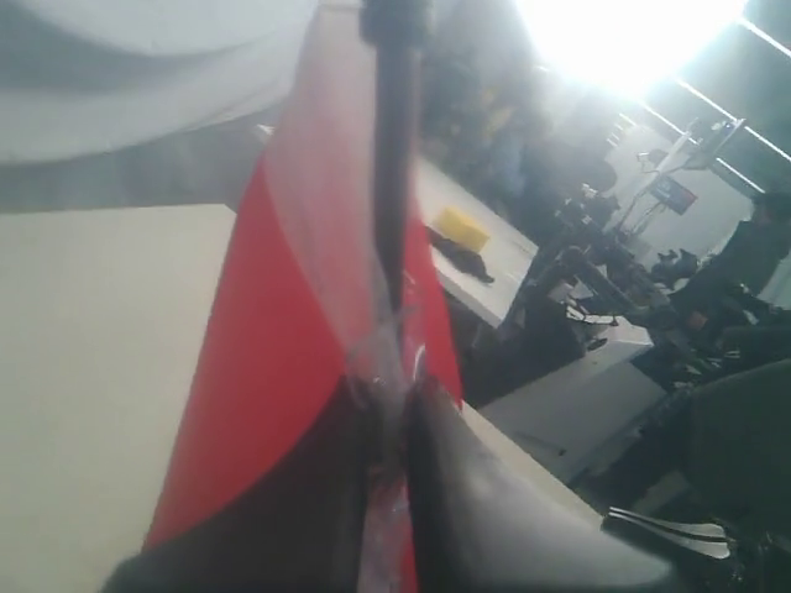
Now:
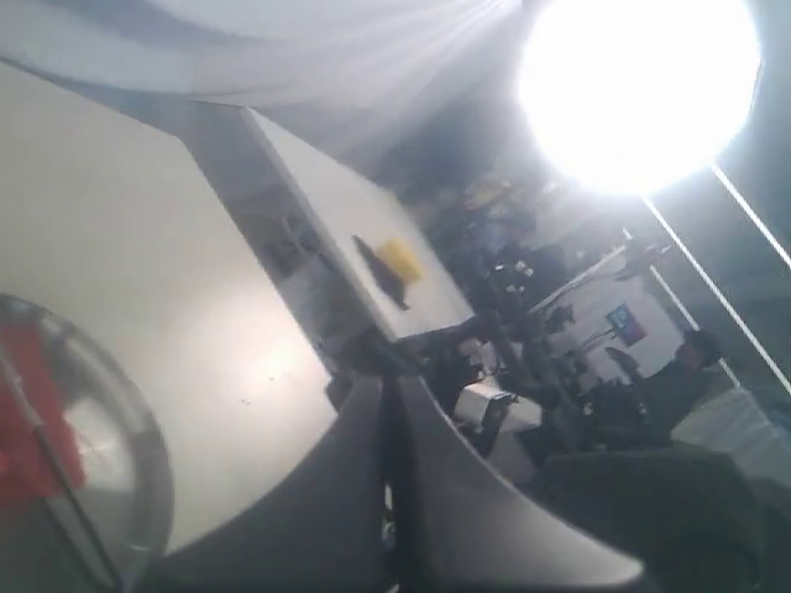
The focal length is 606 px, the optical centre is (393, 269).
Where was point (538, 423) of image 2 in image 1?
[648, 343]
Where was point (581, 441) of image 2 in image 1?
[703, 349]
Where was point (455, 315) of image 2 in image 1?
[527, 259]
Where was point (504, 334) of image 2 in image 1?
[589, 264]
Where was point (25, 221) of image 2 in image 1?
[140, 425]
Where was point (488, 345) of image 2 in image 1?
[580, 283]
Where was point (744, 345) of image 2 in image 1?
out of view
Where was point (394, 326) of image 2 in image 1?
[490, 306]
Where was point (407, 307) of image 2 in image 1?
[491, 278]
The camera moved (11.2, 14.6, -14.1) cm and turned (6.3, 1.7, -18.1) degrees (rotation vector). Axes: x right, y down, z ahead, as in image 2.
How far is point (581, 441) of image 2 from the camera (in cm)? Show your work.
Same point in image 1: (703, 349)
Lens distortion: small
With the camera's turn undone = (703, 349) rotated by (-6.3, -1.7, 18.1) degrees = (639, 507)
Parallax in y = 507 - 441 = 66 px
Pixels from centre = 507 - 269 = 238 px
Depth = (focal length * move down - pixels from centre * move ahead) / parallax = (606 * 14.6 - 238 * (-14.1)) / 66 = (8847.6 - (-3355.8)) / 66 = 12203.4 / 66 = 184.9 cm
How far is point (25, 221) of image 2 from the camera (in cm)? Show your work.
Same point in image 1: (140, 425)
Lens distortion: small
With the camera's turn undone = (140, 425) rotated by (-6.3, -1.7, 18.1) degrees = (63, 406)
Parallax in y = 406 - 221 = 185 px
Pixels from centre = 406 - 269 = 137 px
Depth = (focal length * move down - pixels from centre * move ahead) / parallax = (606 * 14.6 - 137 * (-14.1)) / 185 = (8847.6 - (-1931.7)) / 185 = 10779.3 / 185 = 58.3 cm
